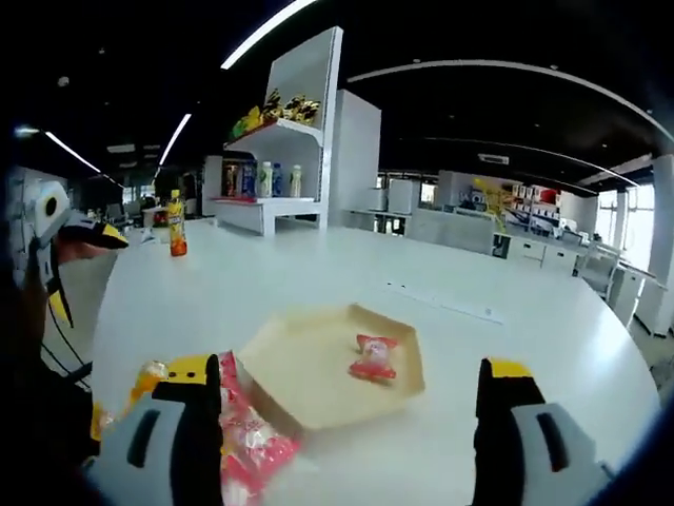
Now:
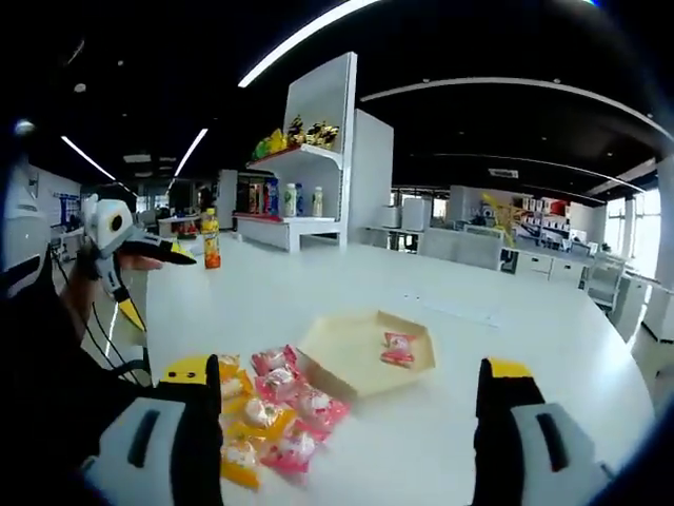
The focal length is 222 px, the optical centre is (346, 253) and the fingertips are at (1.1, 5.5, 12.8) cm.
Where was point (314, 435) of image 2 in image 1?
[250, 481]
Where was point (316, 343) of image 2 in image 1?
[263, 350]
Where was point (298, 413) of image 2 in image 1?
[233, 447]
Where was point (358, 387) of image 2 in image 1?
[309, 421]
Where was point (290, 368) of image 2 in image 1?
[226, 384]
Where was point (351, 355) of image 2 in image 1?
[310, 368]
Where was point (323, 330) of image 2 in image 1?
[277, 333]
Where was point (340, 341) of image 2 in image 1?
[298, 347]
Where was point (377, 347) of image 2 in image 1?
[346, 355]
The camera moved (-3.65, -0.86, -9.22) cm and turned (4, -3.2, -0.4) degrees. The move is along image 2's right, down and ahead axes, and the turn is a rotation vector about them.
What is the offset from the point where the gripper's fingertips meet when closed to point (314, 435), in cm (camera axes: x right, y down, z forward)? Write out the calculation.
In image 1: (250, 481)
Lens distortion: too large to triangulate
Depth by eye ~ 16.0 cm
Right of the camera ~ -3.2 cm
Down from the camera ~ 17.6 cm
Offset = (right, down, depth) - fingertips = (-3.2, 17.6, 16.0) - (1.1, 5.5, 12.8) = (-4.3, 12.1, 3.2) cm
Between the fingers? no
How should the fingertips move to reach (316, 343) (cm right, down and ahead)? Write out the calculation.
In image 1: (263, 350)
Lens distortion: too large to triangulate
Depth by eye ~ 32.6 cm
Right of the camera ~ -4.8 cm
Down from the camera ~ 14.0 cm
Offset = (right, down, depth) - fingertips = (-4.8, 14.0, 32.6) - (1.1, 5.5, 12.8) = (-5.9, 8.5, 19.8) cm
Between the fingers? no
